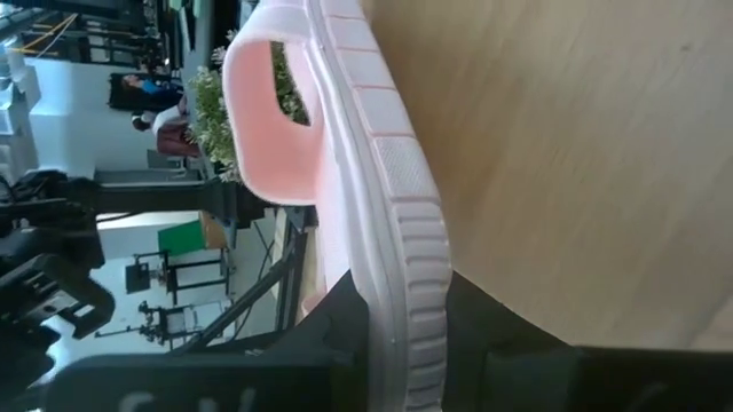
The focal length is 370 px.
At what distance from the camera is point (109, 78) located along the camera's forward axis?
17.003 feet

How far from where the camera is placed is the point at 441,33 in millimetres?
173

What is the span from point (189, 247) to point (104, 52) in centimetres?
329.9

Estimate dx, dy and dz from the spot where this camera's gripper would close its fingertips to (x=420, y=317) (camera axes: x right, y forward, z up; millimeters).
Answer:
(2, -29, -5)

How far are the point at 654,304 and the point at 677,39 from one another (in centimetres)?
7.1

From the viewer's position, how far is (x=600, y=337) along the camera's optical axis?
4.54 inches

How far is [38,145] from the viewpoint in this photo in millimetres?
5297

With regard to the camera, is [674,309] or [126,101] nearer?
[674,309]

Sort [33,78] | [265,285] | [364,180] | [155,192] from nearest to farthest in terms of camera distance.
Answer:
[364,180] → [155,192] → [265,285] → [33,78]

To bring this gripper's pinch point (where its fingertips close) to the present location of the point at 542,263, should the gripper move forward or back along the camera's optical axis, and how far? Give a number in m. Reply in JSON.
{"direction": "forward", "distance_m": 0.024}

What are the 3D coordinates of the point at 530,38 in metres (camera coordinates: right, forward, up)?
(0.061, 0.133, 0.062)

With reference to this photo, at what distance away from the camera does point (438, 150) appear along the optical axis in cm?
17.9

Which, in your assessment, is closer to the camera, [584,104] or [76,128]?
[584,104]

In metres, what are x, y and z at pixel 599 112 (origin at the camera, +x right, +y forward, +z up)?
(0.073, 0.113, 0.030)

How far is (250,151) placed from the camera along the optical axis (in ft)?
0.608

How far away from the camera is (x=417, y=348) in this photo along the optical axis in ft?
0.261

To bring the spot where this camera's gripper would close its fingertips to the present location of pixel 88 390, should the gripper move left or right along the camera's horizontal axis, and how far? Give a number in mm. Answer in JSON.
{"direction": "left", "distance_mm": 37}

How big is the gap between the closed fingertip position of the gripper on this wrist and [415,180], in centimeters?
3.1

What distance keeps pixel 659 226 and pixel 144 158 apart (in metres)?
6.979

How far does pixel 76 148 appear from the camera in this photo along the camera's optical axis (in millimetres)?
5523

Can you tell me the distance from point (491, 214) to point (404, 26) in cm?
11.3

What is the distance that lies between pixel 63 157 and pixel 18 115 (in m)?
0.719

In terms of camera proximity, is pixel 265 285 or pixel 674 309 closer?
pixel 674 309

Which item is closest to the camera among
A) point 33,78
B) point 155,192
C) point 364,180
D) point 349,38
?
point 364,180

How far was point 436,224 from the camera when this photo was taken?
0.088 metres

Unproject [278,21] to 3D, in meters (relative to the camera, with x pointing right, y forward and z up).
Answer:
(-0.029, 0.129, 0.066)

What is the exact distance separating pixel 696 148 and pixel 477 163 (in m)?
0.074
